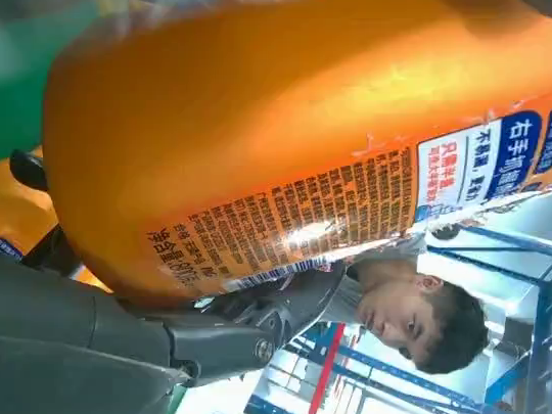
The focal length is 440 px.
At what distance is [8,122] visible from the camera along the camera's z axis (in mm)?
301

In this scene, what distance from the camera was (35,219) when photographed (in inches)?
10.45

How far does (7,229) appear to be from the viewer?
254 mm

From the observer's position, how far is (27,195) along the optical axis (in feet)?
0.868

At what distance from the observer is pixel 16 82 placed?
0.977ft

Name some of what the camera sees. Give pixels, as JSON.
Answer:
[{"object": "person", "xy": [414, 316]}]
